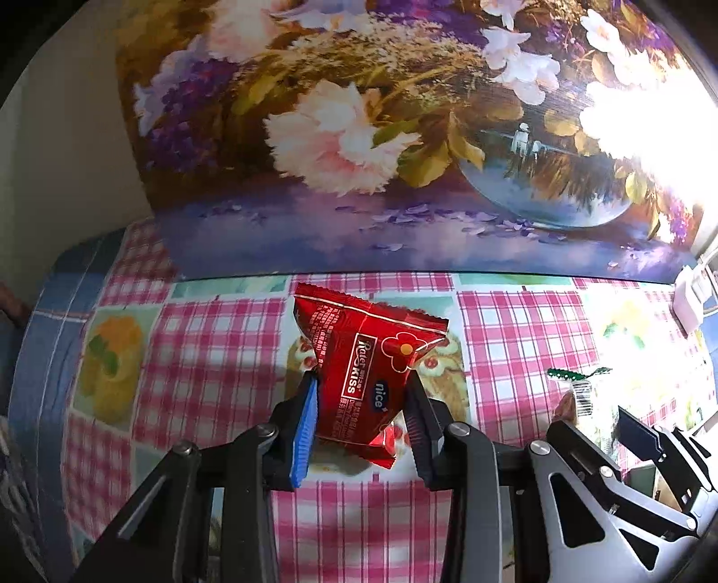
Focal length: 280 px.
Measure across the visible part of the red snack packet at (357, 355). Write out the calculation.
Physical size ≈ 6.6 cm
Edge pixels: (333, 440), (373, 303)
Size in the image = √((373 − 333)² + (440 − 303)²) = 143 px
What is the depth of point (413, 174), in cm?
15.1
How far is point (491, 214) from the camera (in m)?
0.165
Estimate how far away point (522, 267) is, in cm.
19.3
